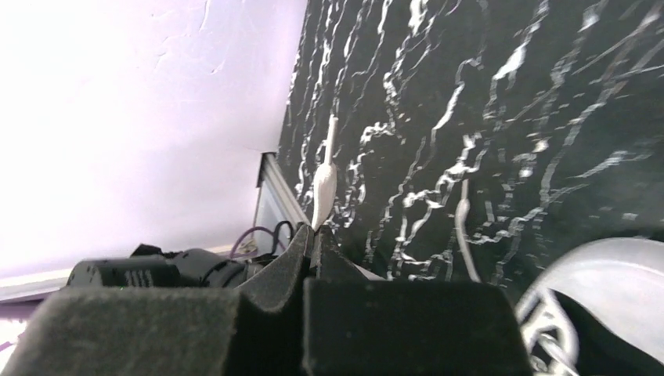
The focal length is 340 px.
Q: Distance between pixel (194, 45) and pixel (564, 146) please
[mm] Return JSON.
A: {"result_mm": 541}
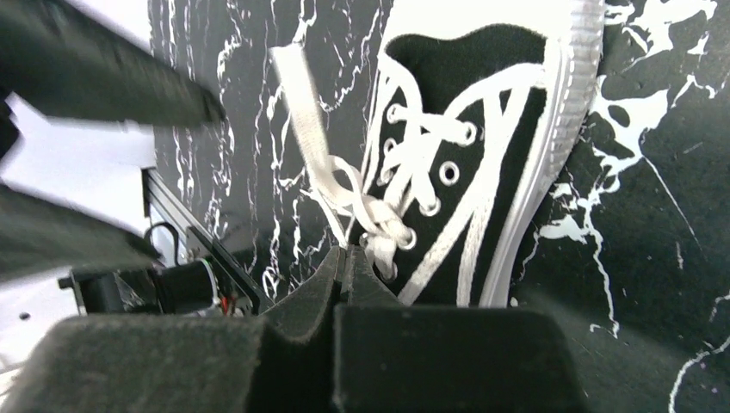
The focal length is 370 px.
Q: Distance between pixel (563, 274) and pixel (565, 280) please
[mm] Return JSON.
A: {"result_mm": 3}
